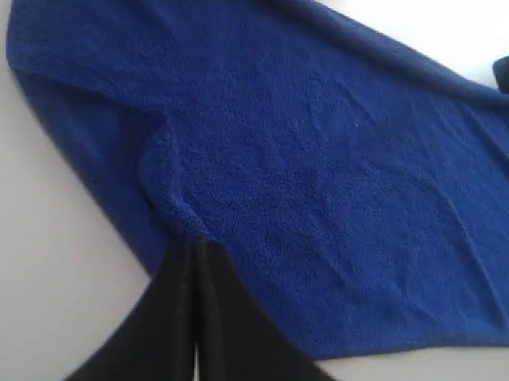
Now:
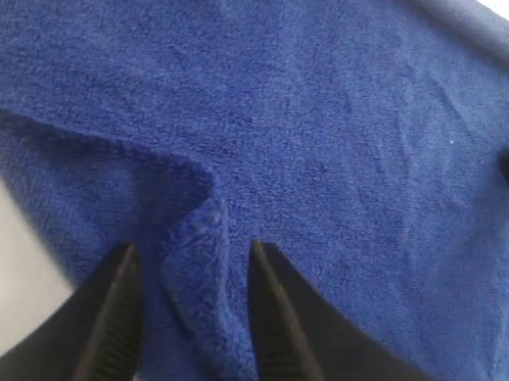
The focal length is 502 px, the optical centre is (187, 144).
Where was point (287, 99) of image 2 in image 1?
[222, 89]
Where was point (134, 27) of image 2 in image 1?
[115, 42]
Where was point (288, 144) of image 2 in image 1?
[224, 117]
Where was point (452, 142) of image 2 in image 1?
[357, 126]
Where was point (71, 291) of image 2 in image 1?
[85, 184]
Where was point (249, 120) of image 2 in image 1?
[195, 99]
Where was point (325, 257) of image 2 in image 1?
[255, 190]
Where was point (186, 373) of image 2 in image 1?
[159, 239]
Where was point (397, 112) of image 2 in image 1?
[308, 103]
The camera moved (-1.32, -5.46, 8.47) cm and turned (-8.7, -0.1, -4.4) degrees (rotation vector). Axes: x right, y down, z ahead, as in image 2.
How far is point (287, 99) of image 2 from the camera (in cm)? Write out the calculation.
Match in image 1: (222, 89)
Lens distortion: small
With the camera's turn undone = (222, 89) rotated by (8.7, 0.1, 4.4) degrees = (231, 13)
Shift in y = 13 - 99 = -86 px
Pixels from centre = 13 - 144 = -131 px
Depth = (focal length · move down - pixels from centre · move ahead) / shift = (502 · (-5.46) - (-131) · 8.47) / (-86) = (-2740.92 - (-1109.57)) / (-86) = -1631.35 / (-86) = 19.0 cm
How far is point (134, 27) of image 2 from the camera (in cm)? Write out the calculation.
Match in image 1: (115, 42)
Lens distortion: small
With the camera's turn undone = (115, 42) rotated by (8.7, 0.1, 4.4) degrees = (124, -46)
Shift in y = -46 - 27 = -73 px
Pixels from centre = -46 - 144 = -190 px
Depth = (focal length · move down - pixels from centre · move ahead) / shift = (502 · (-5.46) - (-190) · 8.47) / (-73) = (-2740.92 - (-1609.3)) / (-73) = -1131.62 / (-73) = 15.5 cm
